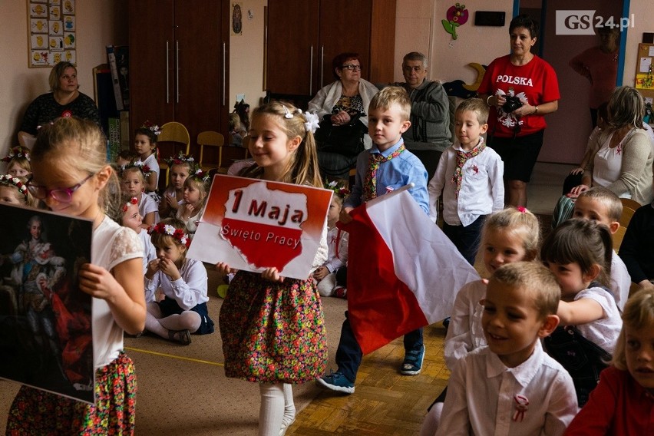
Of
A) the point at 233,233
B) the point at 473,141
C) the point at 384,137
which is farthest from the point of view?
the point at 473,141

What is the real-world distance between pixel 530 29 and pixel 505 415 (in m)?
4.02

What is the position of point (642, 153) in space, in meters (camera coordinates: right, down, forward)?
(1.94, -0.39, 4.76)

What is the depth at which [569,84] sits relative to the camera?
9727 mm

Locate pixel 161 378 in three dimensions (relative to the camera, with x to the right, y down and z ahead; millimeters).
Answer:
(-762, 740, 3574)

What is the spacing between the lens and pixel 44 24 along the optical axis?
7.52 m

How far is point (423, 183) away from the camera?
132 inches

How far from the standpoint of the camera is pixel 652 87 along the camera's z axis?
6.61 metres

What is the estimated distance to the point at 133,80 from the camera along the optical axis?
826 cm

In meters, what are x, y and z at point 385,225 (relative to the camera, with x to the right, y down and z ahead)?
(0.21, 0.03, 2.81)

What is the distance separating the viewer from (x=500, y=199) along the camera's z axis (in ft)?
13.8

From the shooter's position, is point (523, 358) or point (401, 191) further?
point (401, 191)

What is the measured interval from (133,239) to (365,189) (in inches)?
66.8

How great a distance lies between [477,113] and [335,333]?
141 cm

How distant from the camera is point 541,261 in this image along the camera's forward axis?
2.39 metres

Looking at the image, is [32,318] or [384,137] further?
[384,137]

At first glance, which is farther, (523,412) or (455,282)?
(455,282)

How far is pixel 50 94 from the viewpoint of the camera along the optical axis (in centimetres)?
729

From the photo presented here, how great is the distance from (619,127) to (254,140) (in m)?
3.03

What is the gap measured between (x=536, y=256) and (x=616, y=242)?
1.30 metres

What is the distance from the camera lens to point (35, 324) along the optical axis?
1.86 meters

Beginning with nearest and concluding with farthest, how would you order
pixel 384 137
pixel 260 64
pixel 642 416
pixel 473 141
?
pixel 642 416 → pixel 384 137 → pixel 473 141 → pixel 260 64

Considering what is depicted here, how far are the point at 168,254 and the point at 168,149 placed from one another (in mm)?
4248
